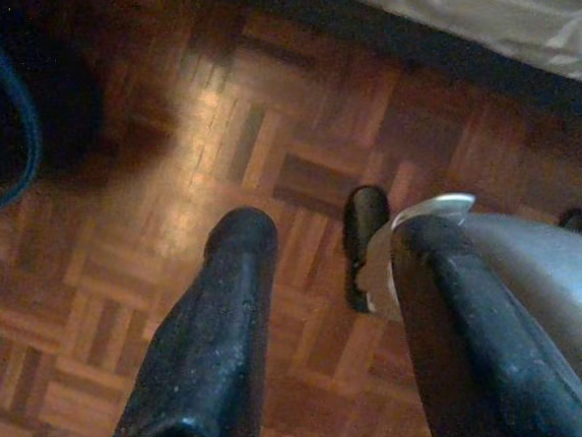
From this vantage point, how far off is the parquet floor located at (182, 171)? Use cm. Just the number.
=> 67
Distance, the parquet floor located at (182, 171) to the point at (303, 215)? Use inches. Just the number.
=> 8
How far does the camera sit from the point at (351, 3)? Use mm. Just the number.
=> 423
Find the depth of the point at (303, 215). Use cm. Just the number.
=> 66
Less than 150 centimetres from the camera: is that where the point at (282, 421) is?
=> yes
